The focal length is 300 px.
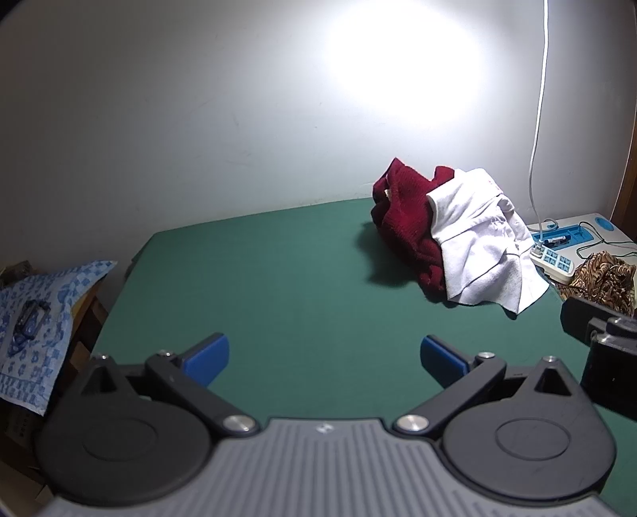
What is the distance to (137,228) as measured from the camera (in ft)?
1.93

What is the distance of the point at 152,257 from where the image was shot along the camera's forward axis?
1.780 feet

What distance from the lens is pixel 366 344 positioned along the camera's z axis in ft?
1.15

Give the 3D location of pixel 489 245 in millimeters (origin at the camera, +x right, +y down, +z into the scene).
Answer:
(222, -32, 375)

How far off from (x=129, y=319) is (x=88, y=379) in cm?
43.0

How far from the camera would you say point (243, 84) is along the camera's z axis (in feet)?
1.49

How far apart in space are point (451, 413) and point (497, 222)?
15.34 inches

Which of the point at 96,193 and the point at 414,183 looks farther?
the point at 96,193

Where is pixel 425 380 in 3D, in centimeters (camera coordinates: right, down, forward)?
(10.6, 12.4, 30.3)

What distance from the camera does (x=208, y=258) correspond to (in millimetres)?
518

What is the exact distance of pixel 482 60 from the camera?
0.47 m

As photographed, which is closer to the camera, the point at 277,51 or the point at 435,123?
the point at 277,51

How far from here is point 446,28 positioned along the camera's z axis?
419 millimetres

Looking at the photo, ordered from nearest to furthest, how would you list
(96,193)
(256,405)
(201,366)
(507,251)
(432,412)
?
1. (432,412)
2. (201,366)
3. (256,405)
4. (507,251)
5. (96,193)

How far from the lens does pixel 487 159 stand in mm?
622

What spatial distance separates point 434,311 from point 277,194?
401mm

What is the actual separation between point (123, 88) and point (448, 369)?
659 mm

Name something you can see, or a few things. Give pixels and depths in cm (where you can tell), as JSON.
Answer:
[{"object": "blue patterned cloth", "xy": [44, 310]}, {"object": "dark red knitted garment", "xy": [406, 215], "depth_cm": 39.0}, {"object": "white garment", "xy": [482, 247], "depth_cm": 38.1}, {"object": "green table", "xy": [279, 278], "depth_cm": 45.8}]
